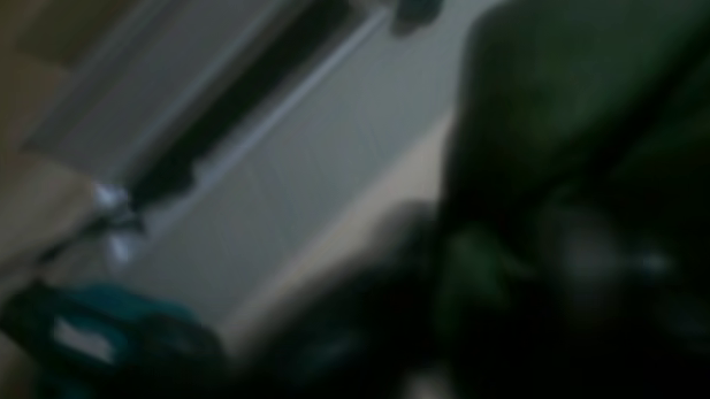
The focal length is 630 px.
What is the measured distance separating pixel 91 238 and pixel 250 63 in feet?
0.536

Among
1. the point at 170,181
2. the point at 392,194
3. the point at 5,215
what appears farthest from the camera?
the point at 5,215

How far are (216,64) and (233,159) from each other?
0.074m

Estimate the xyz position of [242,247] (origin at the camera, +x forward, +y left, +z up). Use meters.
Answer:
(0.386, 0.062, -0.029)

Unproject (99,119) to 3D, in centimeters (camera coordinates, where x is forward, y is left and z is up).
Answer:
(46.3, 15.8, 4.9)

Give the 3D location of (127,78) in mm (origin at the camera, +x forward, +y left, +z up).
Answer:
(453, 138, 74)

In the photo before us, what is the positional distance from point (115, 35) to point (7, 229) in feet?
0.707

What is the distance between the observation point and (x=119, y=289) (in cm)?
37.1

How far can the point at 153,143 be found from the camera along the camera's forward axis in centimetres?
48.0

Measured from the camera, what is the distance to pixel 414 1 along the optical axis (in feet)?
1.192

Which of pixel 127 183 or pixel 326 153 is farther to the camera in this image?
pixel 127 183

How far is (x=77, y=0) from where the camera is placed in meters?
0.543

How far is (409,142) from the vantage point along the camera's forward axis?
13.01 inches

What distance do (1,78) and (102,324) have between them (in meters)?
0.422

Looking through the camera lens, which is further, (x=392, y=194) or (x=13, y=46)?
(x=13, y=46)

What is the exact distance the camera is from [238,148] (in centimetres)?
42.7

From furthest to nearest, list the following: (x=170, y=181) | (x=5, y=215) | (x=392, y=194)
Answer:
1. (x=5, y=215)
2. (x=170, y=181)
3. (x=392, y=194)

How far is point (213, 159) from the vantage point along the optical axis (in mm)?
440

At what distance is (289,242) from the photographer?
0.362 m

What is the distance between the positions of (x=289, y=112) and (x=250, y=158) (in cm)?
3.7

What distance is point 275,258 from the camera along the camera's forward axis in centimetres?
36.4

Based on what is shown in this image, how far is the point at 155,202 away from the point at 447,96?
22.9 cm

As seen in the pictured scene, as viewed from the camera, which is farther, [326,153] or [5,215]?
[5,215]
